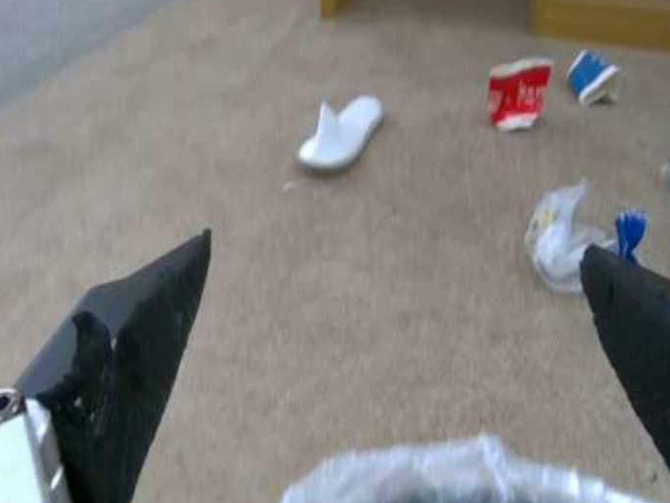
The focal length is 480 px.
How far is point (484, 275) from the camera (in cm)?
70.2
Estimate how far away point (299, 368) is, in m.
0.582
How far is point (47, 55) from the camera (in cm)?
125.5
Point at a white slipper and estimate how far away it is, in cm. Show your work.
Location: (339, 140)
Edges: (319, 121), (365, 144)
Apparent size = √((365 - 319)² + (144 - 121)²) = 51 px
True size ≈ 9.3 cm
Distance from the camera = focal length · true size / apparent size = 480 · 9.3 / 51 = 87.5 cm
